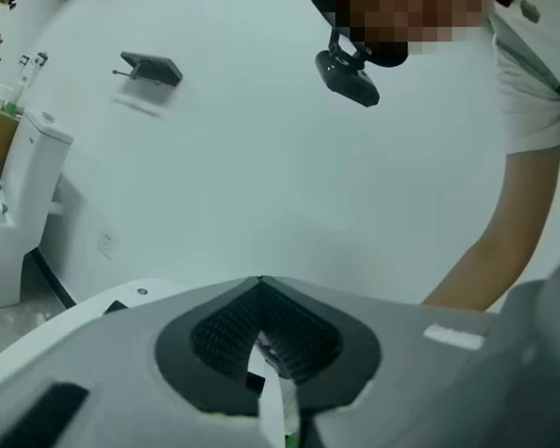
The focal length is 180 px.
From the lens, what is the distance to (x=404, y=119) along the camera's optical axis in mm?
468

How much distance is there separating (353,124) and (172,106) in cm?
57.7

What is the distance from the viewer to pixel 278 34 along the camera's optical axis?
0.45 metres

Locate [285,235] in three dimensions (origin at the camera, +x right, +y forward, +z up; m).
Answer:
(0.014, 0.483, -0.029)

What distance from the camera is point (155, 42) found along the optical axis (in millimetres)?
446

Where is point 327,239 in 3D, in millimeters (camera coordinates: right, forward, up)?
(121, 484, -42)

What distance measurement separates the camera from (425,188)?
477 millimetres

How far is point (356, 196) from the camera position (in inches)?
18.84

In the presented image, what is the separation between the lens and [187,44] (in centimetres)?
45.1

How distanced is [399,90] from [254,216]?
0.62 metres

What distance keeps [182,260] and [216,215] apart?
6.65 inches

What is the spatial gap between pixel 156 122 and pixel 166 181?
0.718 feet

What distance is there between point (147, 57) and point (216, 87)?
0.29 meters

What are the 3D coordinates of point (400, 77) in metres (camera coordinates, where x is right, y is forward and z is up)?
(0.436, 0.461, 0.467)

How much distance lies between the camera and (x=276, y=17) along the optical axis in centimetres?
44.9

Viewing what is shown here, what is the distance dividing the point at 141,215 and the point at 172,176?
0.533 ft

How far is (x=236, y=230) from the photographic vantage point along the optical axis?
483mm

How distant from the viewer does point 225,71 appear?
46.0cm
